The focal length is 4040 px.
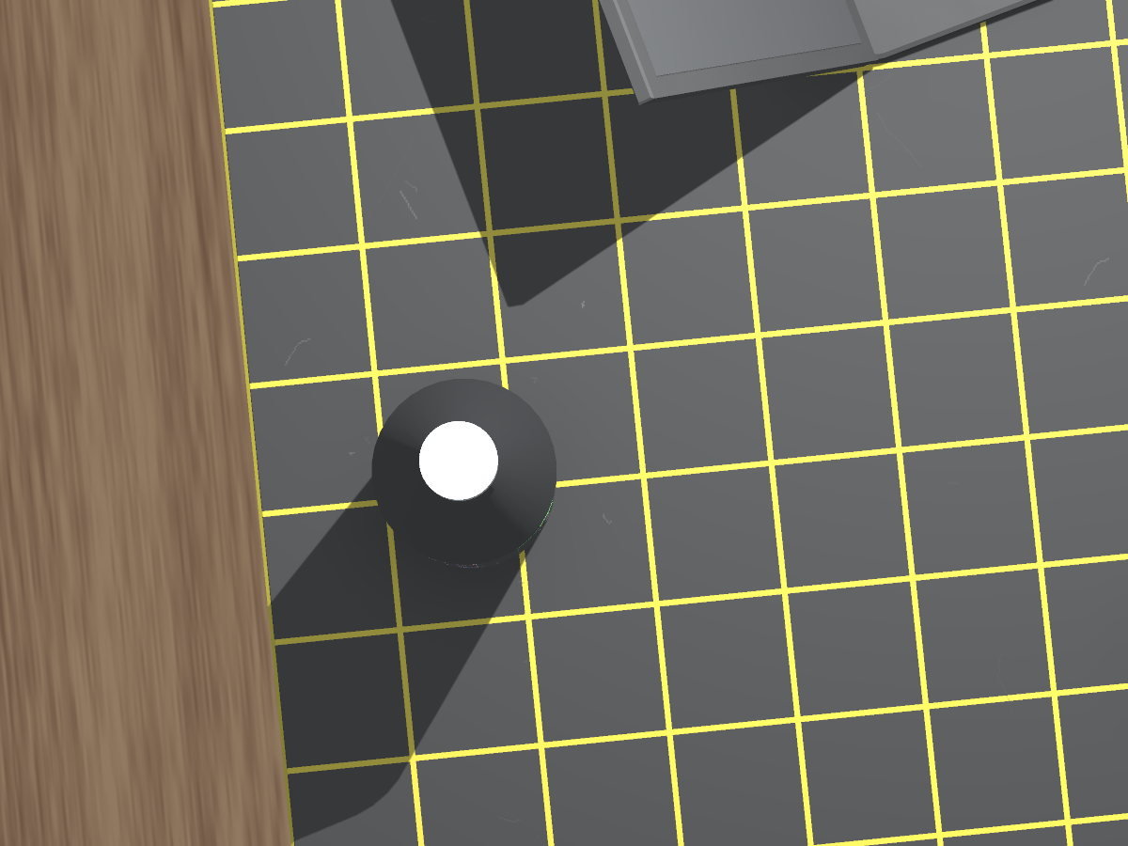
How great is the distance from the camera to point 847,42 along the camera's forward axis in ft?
5.958

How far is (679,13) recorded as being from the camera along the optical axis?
1.694 metres

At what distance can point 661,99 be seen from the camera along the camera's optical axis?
5.462ft

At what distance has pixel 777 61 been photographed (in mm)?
1755

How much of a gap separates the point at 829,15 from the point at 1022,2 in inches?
3.71

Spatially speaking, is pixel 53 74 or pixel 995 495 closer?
pixel 995 495

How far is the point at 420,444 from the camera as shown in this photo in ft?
5.277

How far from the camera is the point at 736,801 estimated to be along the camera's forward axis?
183.2cm

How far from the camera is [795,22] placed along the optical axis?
1.781 meters

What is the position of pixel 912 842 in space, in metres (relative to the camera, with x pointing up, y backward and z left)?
(-0.190, -1.832, -0.158)

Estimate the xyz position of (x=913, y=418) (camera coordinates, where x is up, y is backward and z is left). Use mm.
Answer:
(2, -1841, -159)

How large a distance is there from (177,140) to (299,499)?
0.894 meters

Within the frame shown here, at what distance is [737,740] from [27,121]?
40.27 inches

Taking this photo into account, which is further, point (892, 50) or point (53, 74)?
point (53, 74)

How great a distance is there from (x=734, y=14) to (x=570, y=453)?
8.95 inches

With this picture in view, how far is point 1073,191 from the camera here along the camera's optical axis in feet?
6.056

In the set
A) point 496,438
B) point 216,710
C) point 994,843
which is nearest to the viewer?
point 496,438
